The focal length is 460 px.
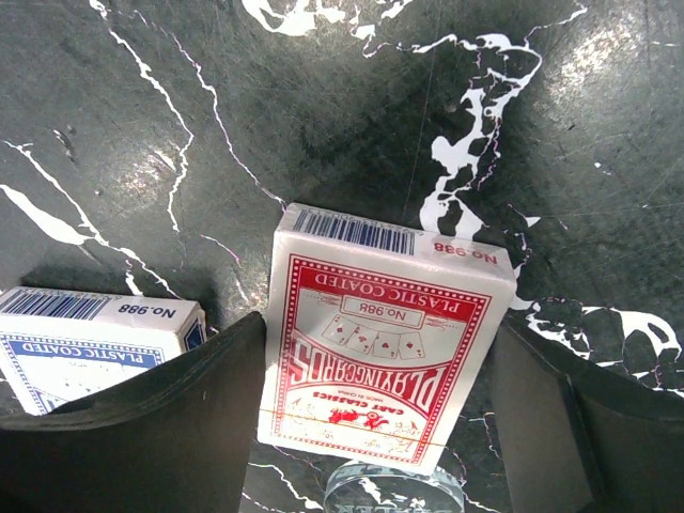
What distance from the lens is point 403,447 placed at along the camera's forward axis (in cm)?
15.9

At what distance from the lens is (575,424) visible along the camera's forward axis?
0.254 feet

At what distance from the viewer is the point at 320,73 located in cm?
11.6

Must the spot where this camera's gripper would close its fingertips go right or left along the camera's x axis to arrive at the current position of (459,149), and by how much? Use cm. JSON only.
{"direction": "right", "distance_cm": 1.9}

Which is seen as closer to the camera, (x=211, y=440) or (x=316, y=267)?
(x=211, y=440)

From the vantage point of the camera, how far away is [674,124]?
108 mm

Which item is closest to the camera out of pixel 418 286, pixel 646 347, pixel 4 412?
pixel 418 286

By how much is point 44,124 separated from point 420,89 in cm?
10.4

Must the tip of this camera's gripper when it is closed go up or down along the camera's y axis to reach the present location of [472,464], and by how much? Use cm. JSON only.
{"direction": "down", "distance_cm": 6.7}

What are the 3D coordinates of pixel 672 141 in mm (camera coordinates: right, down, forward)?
(84, -29, 110)

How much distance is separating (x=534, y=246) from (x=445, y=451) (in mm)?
101

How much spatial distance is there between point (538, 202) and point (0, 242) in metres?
0.170

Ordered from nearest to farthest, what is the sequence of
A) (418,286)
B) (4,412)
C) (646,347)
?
(418,286) < (646,347) < (4,412)

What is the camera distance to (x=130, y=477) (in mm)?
70

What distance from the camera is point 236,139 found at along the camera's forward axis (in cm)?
12.9

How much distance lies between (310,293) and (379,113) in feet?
0.169

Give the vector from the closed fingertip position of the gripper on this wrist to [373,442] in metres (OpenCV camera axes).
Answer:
(-0.001, 0.044, 0.012)

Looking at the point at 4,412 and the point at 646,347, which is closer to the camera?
the point at 646,347

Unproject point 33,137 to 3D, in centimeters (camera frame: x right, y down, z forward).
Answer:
(-8.6, -3.4, 13.8)

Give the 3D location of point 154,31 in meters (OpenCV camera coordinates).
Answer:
(-0.045, -0.055, 0.117)

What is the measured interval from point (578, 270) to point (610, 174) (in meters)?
0.031

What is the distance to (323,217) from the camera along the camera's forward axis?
131mm

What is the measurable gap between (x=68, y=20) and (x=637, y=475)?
15.0cm

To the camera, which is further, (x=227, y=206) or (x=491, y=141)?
(x=227, y=206)

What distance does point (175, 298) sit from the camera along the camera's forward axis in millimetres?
163

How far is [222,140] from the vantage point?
0.130 m

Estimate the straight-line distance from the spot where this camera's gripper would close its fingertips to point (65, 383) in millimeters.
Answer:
110
